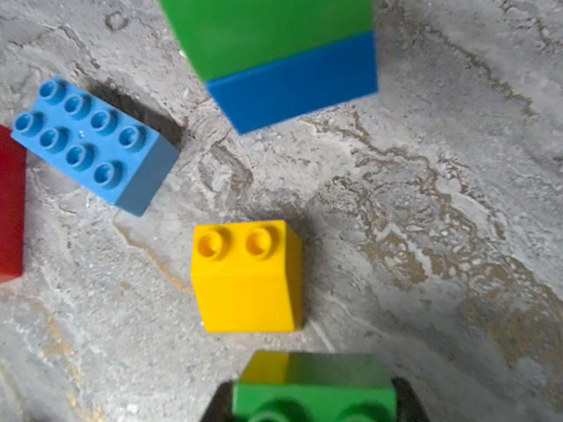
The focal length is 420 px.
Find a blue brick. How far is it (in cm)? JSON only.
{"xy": [116, 156], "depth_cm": 16.9}
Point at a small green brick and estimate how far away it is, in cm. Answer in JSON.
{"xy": [313, 405], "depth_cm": 8.2}
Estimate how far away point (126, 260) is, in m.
0.174
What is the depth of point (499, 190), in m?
0.157
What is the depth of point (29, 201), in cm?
19.2
